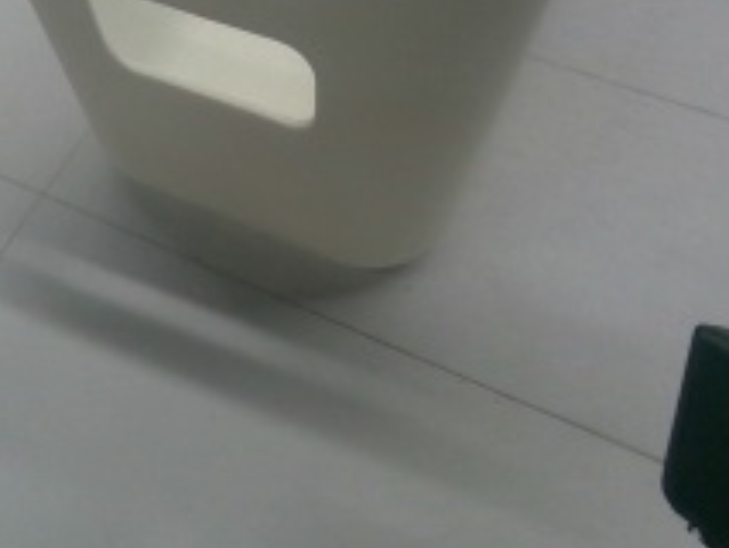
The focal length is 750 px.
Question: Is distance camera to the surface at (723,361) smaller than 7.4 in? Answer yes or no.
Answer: yes

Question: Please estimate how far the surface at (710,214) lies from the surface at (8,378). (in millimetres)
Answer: 171 mm

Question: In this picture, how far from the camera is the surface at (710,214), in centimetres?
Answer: 19.6 cm

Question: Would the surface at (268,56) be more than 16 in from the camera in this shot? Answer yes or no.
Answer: no

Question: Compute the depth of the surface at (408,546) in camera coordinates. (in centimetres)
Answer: 15.4 cm

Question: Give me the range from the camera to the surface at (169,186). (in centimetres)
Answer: 17.3 cm

